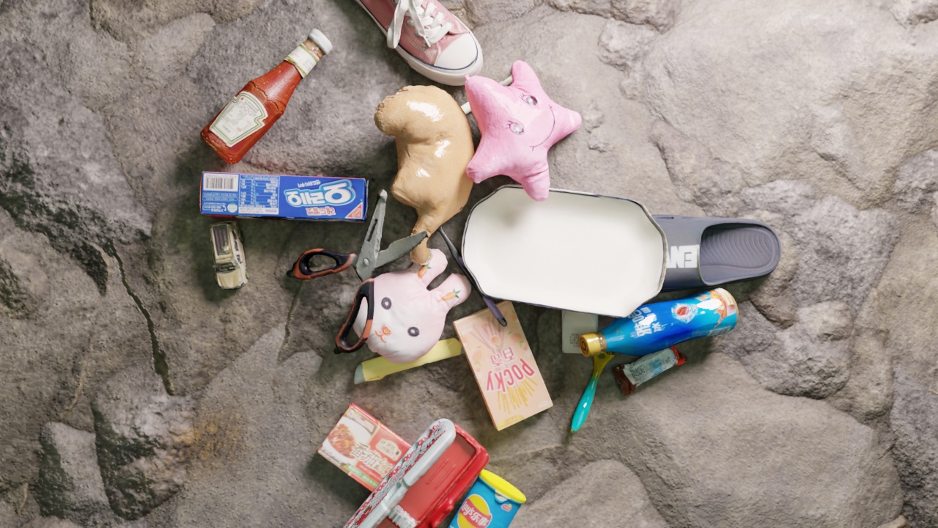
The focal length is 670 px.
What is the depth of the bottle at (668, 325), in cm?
90.1
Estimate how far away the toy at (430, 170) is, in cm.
86.3
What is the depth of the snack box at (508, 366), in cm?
90.8
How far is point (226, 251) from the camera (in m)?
0.855
